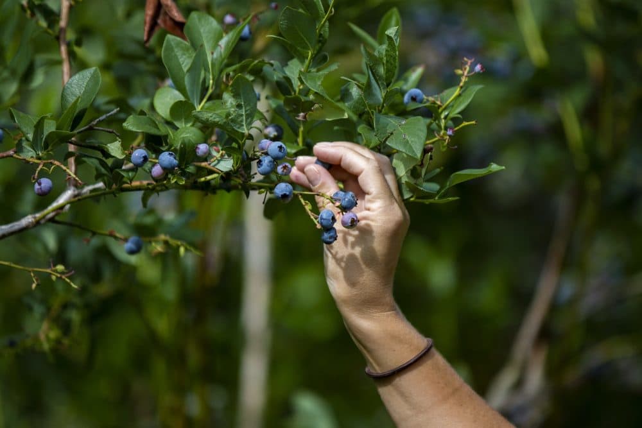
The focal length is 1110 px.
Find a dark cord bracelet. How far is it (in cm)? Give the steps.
Location: (402, 366)
Edges: (372, 377), (432, 346)
Size in pixels = √((432 − 372)² + (377 − 346)²) = 68 px
Real size ≈ 6.0 cm
Distance = focal length × real size / size in pixels = 1110 × 6.0 / 68 = 97.9 cm
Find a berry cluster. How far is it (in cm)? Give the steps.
Location: (272, 158)
Edges: (268, 125), (284, 201)
Size in pixels = √((284 − 268)² + (201 − 125)²) = 78 px
Real size ≈ 6.2 cm
Distance = focal length × real size / size in pixels = 1110 × 6.2 / 78 = 88.2 cm
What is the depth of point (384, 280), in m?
0.980
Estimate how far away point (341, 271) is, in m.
0.974
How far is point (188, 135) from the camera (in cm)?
87.9
